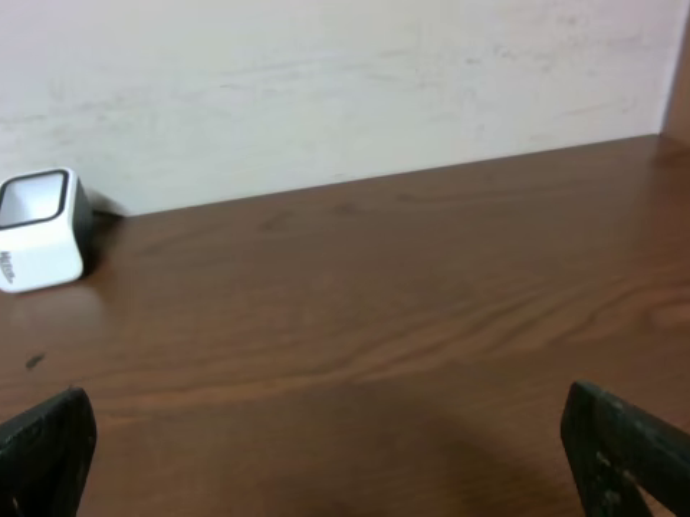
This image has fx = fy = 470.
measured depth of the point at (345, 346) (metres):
0.350
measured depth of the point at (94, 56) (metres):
0.488
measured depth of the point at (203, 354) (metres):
0.356
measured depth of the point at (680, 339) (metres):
0.330
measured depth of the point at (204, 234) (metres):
0.523
